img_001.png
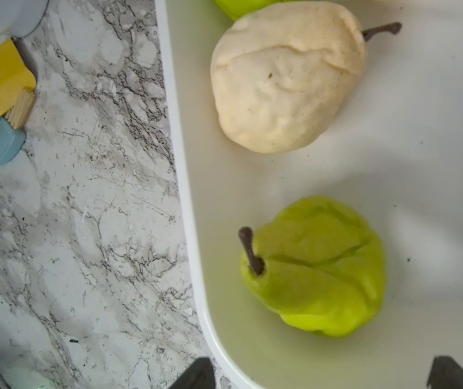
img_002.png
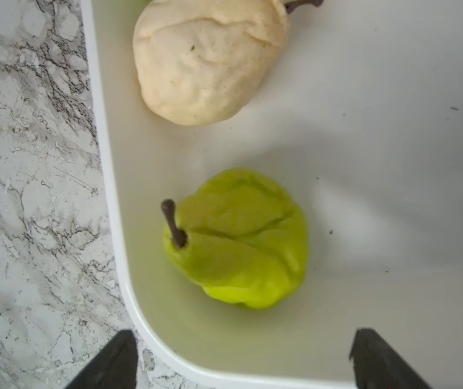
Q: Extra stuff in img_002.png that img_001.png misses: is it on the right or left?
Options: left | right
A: right
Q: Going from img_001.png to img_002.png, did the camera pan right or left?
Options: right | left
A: right
